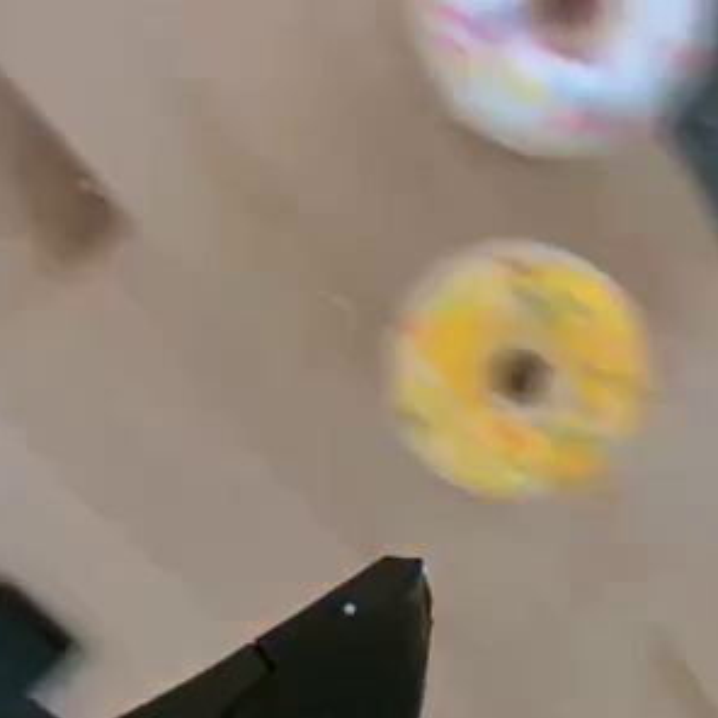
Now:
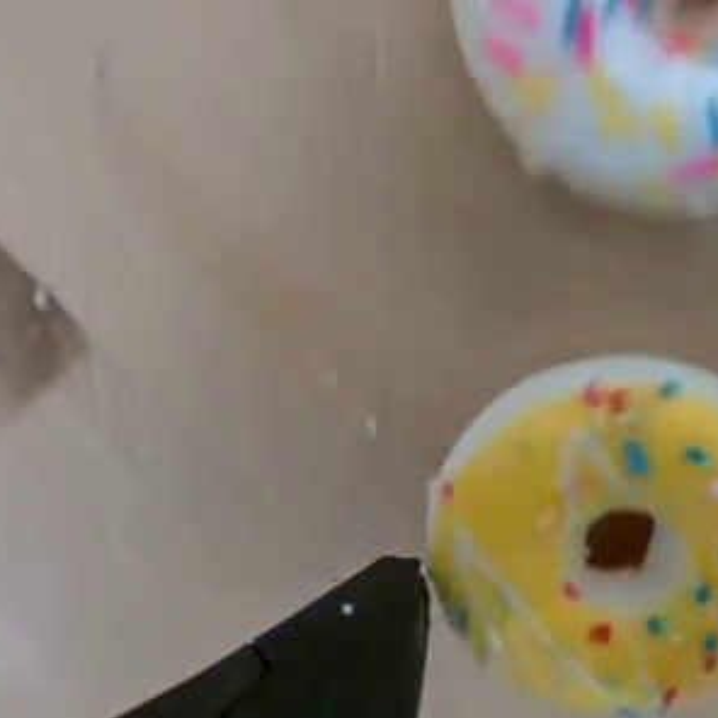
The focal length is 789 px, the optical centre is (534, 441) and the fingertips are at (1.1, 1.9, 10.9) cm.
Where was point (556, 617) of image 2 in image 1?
[488, 423]
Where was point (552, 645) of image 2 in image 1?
[486, 442]
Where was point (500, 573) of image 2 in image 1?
[448, 391]
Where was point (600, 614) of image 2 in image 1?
[517, 422]
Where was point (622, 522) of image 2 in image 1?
[527, 360]
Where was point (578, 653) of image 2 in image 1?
[504, 449]
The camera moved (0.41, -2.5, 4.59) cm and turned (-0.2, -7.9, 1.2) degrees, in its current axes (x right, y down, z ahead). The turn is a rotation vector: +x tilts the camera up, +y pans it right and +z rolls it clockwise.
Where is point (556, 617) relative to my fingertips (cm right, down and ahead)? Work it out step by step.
Same point in image 1: (488, 423)
Lens distortion: small
With the camera's turn undone = (488, 423) rotated by (0.2, 7.9, -1.2) degrees = (597, 420)
Shift in y = 420 − 617 = -197 px
Pixels from centre = 420 − 441 = -21 px
Depth = (focal length × move down − pixels from centre × move ahead) / shift = (789 × (-2.5) − (-21) × 4.59) / (-197) = (-1972.5 − (-96.39)) / (-197) = -1876.11 / (-197) = 9.5 cm
Right of the camera = (x − centre x) × depth / focal length = (556 − 534) × 9.5 / 789 = 0.3 cm
Down from the camera = (y − centre y) × depth / focal length = (617 − 441) × 9.5 / 789 = 2.1 cm
From the fingertips = (right, down, depth) − fingertips = (0.3, 2.1, 9.5) − (1.1, 1.9, 10.9) = (-0.8, 0.2, -1.4) cm
If I closed now, would that point be between the fingertips? yes
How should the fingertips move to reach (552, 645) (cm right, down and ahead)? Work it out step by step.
Same point in image 1: (486, 442)
Lens distortion: small
With the camera's turn undone = (486, 442) rotated by (0.2, 7.9, -1.2) degrees = (595, 439)
Shift in y = 439 − 645 = -206 px
Pixels from centre = 439 − 441 = -2 px
Depth = (focal length × move down − pixels from centre × move ahead) / shift = (789 × (-2.5) − (-2) × 4.59) / (-206) = (-1972.5 − (-9.18)) / (-206) = -1963.32 / (-206) = 9.5 cm
Right of the camera = (x − centre x) × depth / focal length = (552 − 534) × 9.5 / 789 = 0.2 cm
Down from the camera = (y − centre y) × depth / focal length = (645 − 441) × 9.5 / 789 = 2.5 cm
From the fingertips = (right, down, depth) − fingertips = (0.2, 2.5, 9.5) − (1.1, 1.9, 10.9) = (-0.9, 0.6, -1.4) cm
If I closed now, would that point be between the fingertips? yes
